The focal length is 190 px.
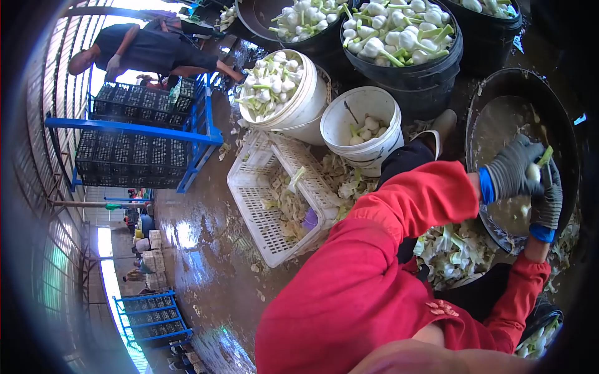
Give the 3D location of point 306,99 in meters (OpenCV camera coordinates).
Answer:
(0.017, -0.275, 0.577)

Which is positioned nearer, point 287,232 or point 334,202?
point 334,202

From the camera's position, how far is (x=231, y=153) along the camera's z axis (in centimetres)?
153.6

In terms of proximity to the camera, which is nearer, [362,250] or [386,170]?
[362,250]

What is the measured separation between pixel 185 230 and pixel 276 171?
224.5cm

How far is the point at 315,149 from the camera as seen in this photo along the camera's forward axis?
1.008 meters

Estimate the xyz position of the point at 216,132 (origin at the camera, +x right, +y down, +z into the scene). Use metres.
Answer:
(-0.780, -0.482, 1.600)

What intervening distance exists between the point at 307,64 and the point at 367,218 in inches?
21.43

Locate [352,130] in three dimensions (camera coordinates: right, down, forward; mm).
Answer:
(209, -222, 736)

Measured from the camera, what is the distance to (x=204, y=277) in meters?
2.035

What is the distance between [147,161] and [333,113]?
1967 millimetres

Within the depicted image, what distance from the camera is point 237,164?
928mm

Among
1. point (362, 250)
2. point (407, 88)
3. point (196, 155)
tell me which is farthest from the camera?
point (196, 155)

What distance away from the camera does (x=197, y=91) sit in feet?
6.942

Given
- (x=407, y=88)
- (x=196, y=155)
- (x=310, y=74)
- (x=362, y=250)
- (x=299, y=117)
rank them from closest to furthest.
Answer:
(x=362, y=250) → (x=407, y=88) → (x=310, y=74) → (x=299, y=117) → (x=196, y=155)

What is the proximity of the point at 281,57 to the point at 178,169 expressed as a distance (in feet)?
6.255

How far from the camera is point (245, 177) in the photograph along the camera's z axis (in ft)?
3.389

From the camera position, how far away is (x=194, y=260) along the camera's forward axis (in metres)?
2.282

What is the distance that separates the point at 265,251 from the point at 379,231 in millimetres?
661

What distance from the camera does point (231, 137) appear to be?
5.001 feet

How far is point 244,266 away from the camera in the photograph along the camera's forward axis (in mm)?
1385

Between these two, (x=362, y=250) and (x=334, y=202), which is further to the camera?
(x=334, y=202)

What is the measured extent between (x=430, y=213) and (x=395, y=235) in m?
0.065
